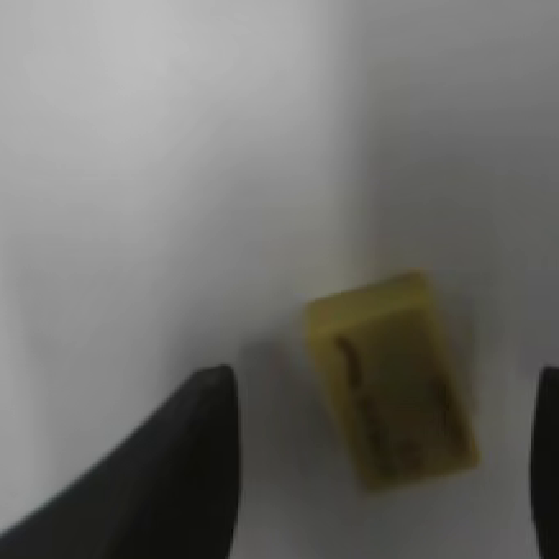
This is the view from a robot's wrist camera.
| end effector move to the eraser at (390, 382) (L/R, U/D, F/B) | right by 1 millimetre, up by 5 millimetres and forward by 11 millimetres |
